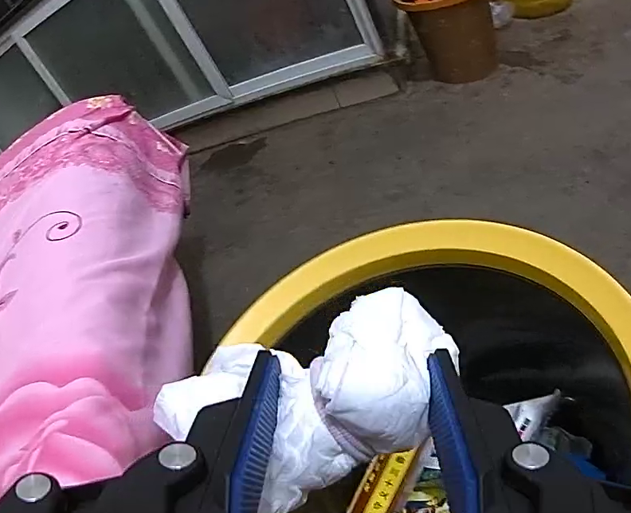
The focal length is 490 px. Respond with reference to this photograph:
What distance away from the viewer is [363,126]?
4.173 feet

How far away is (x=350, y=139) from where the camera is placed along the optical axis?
4.149ft

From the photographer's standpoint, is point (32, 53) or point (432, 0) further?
point (32, 53)

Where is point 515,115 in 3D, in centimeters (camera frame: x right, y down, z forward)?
(47.0, -33.2, 105.5)

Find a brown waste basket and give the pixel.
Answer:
(453, 20)

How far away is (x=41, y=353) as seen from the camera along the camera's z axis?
0.324 metres

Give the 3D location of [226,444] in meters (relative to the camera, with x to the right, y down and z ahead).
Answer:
(-0.017, 0.035, 0.086)

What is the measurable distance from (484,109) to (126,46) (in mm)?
1036

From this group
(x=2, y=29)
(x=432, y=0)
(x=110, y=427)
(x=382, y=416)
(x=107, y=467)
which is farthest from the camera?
(x=2, y=29)

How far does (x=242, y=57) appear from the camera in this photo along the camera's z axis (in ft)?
4.262

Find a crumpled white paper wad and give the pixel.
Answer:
[378,382]

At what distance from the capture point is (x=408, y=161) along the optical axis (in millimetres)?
1114

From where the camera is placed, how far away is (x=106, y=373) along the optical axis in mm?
320

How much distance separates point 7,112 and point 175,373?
1.727 meters

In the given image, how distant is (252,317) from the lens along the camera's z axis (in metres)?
0.317

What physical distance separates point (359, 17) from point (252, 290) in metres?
0.721

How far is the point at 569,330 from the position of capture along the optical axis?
0.256 meters

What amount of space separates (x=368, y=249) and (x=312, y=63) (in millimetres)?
1100

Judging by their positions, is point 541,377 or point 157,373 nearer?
point 541,377
